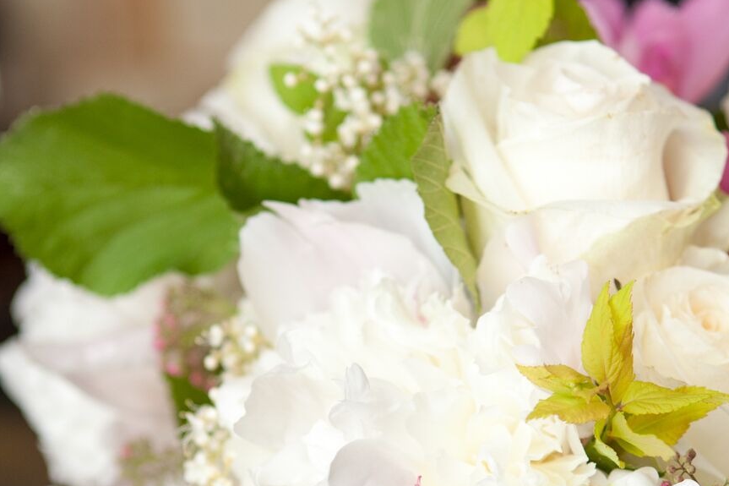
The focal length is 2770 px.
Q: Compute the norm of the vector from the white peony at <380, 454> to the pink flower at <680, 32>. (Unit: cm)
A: 18.8
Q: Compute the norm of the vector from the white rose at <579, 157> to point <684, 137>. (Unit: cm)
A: 3.4
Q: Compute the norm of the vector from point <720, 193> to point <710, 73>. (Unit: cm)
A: 8.8
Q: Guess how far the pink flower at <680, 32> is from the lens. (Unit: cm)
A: 75.5
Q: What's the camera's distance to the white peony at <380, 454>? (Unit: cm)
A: 62.6
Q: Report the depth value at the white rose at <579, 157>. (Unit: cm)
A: 65.8
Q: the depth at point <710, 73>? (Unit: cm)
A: 76.7
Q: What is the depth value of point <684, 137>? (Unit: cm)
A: 68.0
